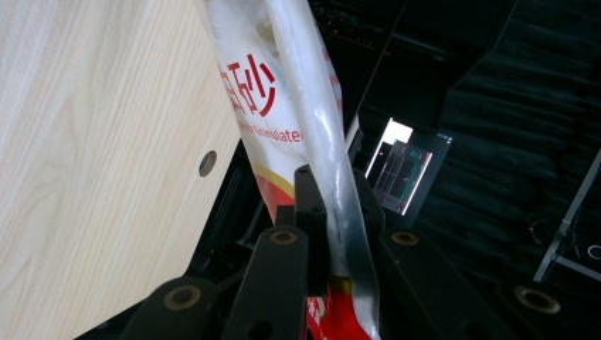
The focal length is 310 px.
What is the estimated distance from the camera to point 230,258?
1.477m

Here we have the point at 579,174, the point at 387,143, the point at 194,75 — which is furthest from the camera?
the point at 579,174

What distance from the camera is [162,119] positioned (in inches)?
14.71

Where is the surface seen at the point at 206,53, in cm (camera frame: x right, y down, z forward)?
(-12.1, -15.3, 39.8)

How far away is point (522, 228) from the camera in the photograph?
1668 millimetres

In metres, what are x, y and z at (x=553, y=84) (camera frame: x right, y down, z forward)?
(1.313, -0.446, 1.576)

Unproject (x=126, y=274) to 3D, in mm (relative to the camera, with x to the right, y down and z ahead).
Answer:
(-248, 149, 439)

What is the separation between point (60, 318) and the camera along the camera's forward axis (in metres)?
0.354

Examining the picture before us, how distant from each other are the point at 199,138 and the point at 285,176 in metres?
0.356

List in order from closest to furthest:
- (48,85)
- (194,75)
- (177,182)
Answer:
(48,85) → (194,75) → (177,182)

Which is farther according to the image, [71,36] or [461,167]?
[461,167]

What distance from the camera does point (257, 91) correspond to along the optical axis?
0.129m

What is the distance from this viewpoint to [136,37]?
0.962 feet

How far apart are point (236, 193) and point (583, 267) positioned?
6.092 feet

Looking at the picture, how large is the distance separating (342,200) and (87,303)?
0.448 meters

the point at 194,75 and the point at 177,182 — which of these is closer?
the point at 194,75

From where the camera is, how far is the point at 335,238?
0.254 feet

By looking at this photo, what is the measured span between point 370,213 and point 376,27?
1.869m

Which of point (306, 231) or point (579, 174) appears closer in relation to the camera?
point (306, 231)

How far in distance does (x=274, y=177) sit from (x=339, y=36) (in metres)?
1.951

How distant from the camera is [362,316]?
75 millimetres

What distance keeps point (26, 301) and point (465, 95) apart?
1.820 meters

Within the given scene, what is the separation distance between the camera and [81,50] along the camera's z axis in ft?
0.822
